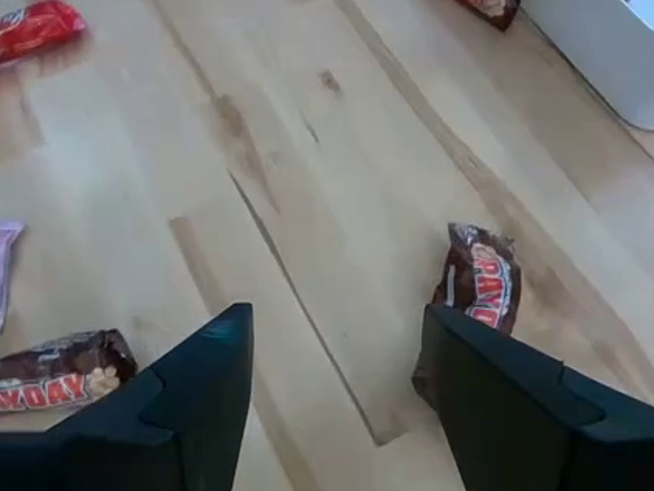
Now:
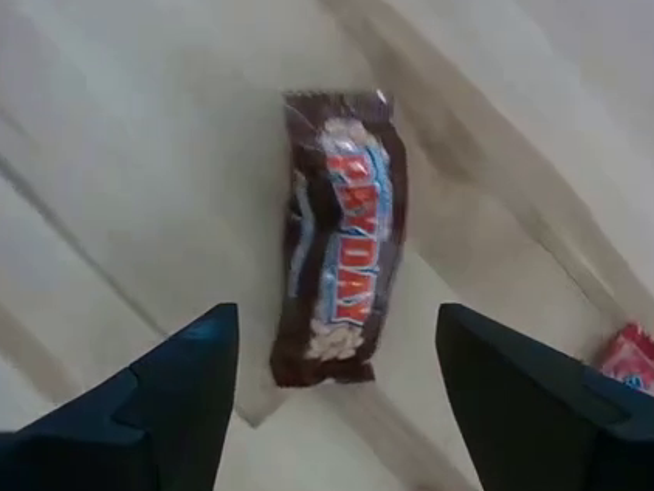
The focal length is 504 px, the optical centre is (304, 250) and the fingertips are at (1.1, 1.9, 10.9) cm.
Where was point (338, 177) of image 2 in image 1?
[478, 270]
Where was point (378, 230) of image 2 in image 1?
[501, 306]
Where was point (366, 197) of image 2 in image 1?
[495, 286]
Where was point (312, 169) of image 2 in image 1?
[461, 264]
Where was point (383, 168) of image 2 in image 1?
[507, 272]
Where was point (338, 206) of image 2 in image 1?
[474, 289]
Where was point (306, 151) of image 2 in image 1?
[459, 252]
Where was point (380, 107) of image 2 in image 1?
[506, 241]
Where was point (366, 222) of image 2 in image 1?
[493, 301]
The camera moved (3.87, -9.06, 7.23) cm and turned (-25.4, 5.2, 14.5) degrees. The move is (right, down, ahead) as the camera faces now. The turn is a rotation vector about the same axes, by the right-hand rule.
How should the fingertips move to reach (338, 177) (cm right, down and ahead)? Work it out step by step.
Match in image 1: (478, 270)
Lens distortion: small
Without the rotation = (478, 270) rotated by (25.4, -5.2, -14.5) degrees = (413, -4)
Disparity in y = -4 - 177 = -181 px
Pixels from centre = -4 - 250 = -254 px
Depth = (focal length × move down - pixels from centre × move ahead) / disparity = (504 × (-9.06) - (-254) × 7.23) / (-181) = (-4566.24 - (-1836.42)) / (-181) = -2729.82 / (-181) = 15.1 cm
Right of the camera = (x - centre x) × depth / focal length = (338 - 304) × 15.1 / 504 = 1.0 cm
Down from the camera = (y - centre y) × depth / focal length = (177 - 250) × 15.1 / 504 = -2.2 cm
Offset = (right, down, depth) - fingertips = (1.0, -2.2, 15.1) - (1.1, 1.9, 10.9) = (-0.1, -4.1, 4.2) cm
If I closed now, would that point be between the fingertips? no
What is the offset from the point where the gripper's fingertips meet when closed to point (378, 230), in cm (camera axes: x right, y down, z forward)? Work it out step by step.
Match in image 1: (501, 306)
Lens distortion: small
Without the rotation = (501, 306) rotated by (25.4, -5.2, -14.5) degrees = (440, 31)
Disparity in y = 31 - 230 = -199 px
Pixels from centre = 31 - 250 = -219 px
Depth = (focal length × move down - pixels from centre × move ahead) / disparity = (504 × (-9.06) - (-219) × 7.23) / (-199) = (-4566.24 - (-1583.37)) / (-199) = -2982.87 / (-199) = 15.0 cm
Right of the camera = (x - centre x) × depth / focal length = (378 - 304) × 15.0 / 504 = 2.2 cm
Down from the camera = (y - centre y) × depth / focal length = (230 - 250) × 15.0 / 504 = -0.6 cm
Offset = (right, down, depth) - fingertips = (2.2, -0.6, 15.0) - (1.1, 1.9, 10.9) = (1.1, -2.5, 4.1) cm
If I closed now, would that point be between the fingertips? no
